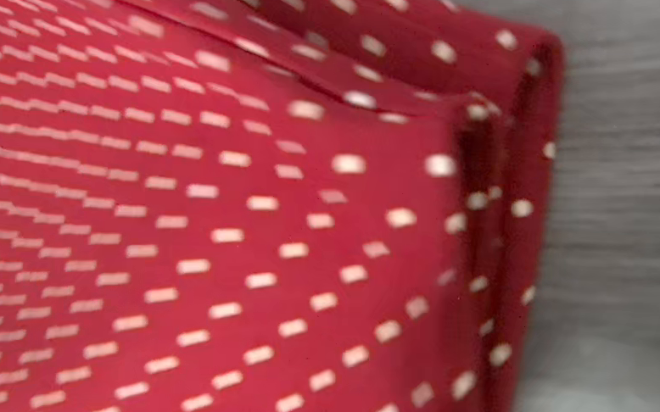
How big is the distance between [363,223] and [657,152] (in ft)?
0.210

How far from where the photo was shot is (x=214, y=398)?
0.537 feet

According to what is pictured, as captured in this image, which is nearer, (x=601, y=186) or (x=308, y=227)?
(x=601, y=186)

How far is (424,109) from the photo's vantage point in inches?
4.50

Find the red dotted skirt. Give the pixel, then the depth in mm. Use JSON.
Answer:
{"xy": [86, 208], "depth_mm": 184}

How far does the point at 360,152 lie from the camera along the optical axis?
12.4 cm

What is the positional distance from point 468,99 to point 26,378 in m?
0.171

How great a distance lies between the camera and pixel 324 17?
0.136 metres

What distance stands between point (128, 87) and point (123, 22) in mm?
17

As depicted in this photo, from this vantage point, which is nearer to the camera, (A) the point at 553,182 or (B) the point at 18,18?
(A) the point at 553,182

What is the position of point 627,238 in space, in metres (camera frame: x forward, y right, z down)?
(0.110, 0.060, 0.006)

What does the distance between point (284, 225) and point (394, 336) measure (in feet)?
0.125

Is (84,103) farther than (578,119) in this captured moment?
Yes

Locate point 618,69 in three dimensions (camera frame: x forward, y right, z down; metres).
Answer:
(0.108, 0.058, -0.026)

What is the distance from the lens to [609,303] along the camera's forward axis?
113 millimetres

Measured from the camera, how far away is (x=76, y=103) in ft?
0.597

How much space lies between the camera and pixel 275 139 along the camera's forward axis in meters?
0.142

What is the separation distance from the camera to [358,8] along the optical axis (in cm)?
13.1
